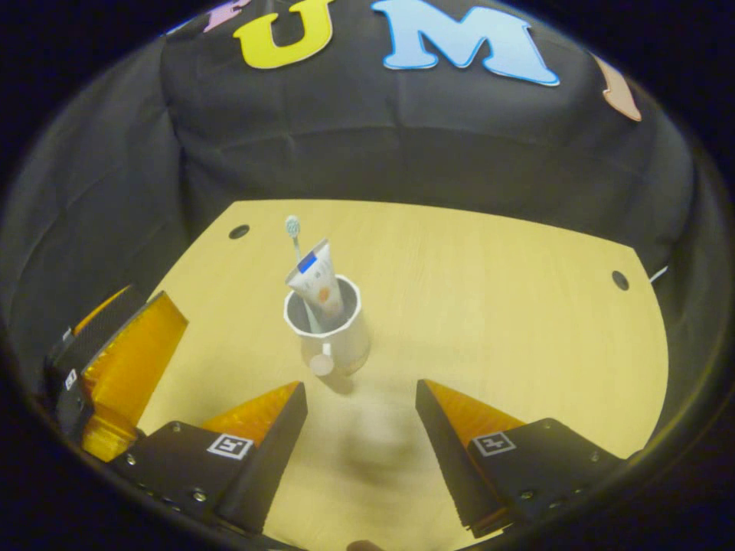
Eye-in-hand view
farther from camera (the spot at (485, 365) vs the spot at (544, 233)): The spot at (544, 233).
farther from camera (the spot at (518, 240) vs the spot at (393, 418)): The spot at (518, 240).
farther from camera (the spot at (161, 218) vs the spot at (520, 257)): The spot at (161, 218).
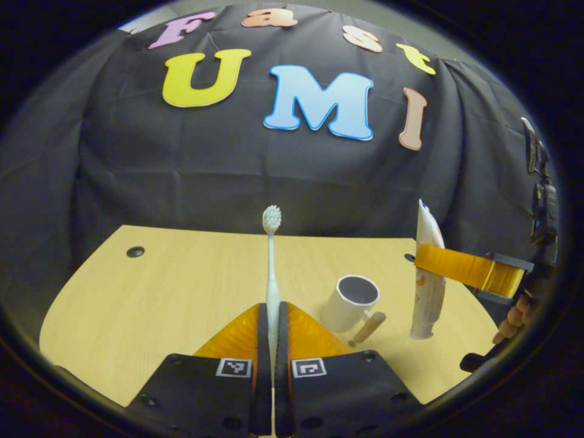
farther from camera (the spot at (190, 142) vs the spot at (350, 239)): The spot at (350, 239).
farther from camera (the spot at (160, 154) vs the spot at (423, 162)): The spot at (423, 162).
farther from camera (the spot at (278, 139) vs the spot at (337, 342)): The spot at (278, 139).
